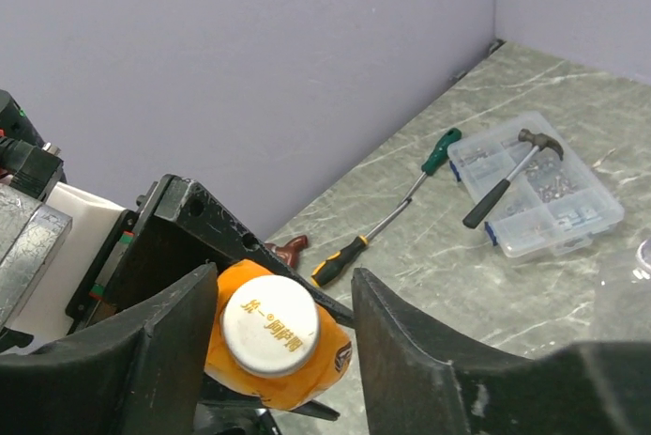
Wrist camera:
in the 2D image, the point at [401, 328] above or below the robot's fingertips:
below
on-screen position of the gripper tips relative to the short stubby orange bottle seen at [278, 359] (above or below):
above
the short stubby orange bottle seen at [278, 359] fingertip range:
1.3 inches
